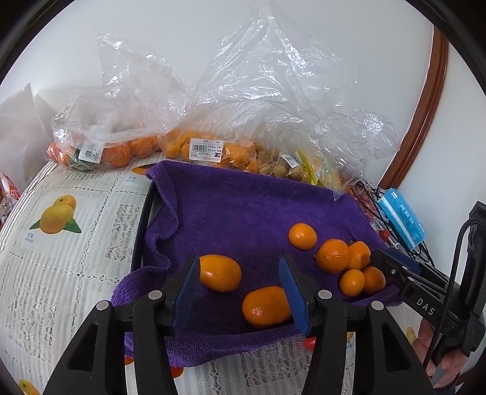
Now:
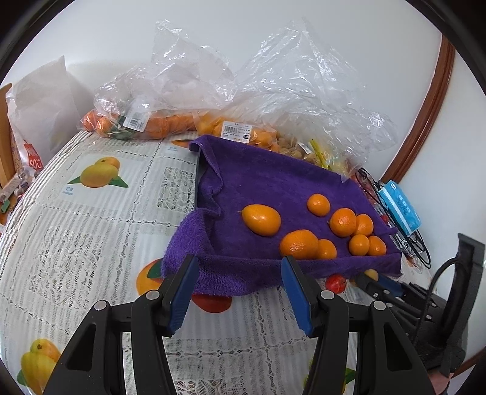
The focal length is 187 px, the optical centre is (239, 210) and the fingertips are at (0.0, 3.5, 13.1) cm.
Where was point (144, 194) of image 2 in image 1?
[94, 241]
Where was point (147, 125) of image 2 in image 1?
[103, 155]
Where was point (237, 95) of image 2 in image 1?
[192, 109]
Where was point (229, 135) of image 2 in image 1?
[198, 154]
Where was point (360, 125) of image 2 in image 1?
[353, 132]
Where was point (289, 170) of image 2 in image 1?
[269, 191]
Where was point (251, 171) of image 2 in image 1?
[220, 198]
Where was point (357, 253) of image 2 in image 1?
[350, 293]
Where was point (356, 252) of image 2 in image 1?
[349, 292]
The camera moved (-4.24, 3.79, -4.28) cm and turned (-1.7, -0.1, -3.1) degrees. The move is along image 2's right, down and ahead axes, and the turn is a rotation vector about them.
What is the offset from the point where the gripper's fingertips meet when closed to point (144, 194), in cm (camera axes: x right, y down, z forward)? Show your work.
In image 1: (94, 241)
Lens distortion: too large to triangulate
Depth by eye ≈ 19.3 cm
Right of the camera ≈ -10.8 cm
Down from the camera ≈ -1.9 cm
Offset = (right, down, depth) − fingertips = (-10.8, -1.9, 19.3) − (0.0, 3.5, 13.1) = (-10.8, -5.4, 6.2) cm
Between the fingers? no
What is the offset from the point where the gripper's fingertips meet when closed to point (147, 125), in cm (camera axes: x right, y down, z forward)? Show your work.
In image 1: (103, 155)
Lens distortion: too large to triangulate
Depth by eye ≈ 24.1 cm
Right of the camera ≈ -14.3 cm
Down from the camera ≈ -13.1 cm
Offset = (right, down, depth) − fingertips = (-14.3, -13.1, 24.1) − (0.0, 3.5, 13.1) = (-14.3, -16.6, 11.0) cm
Between the fingers? no
